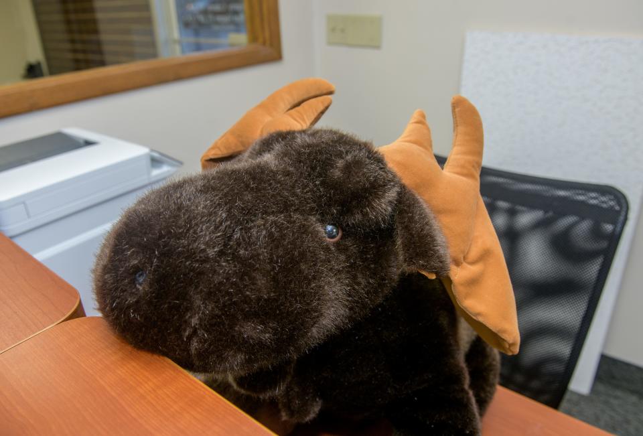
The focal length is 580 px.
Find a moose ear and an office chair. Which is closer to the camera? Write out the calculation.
Moose ear: at (420, 237), depth ~ 77.7 cm
Office chair: at (552, 269), depth ~ 129.2 cm
Compare the depths: 77.7 < 129.2
Closer: moose ear
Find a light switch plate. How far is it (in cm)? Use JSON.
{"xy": [353, 30], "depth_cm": 212.6}
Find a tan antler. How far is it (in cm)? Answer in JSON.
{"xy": [461, 220], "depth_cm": 81.6}
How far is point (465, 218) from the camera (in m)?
0.82
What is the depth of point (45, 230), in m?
1.15
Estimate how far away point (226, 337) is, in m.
0.69
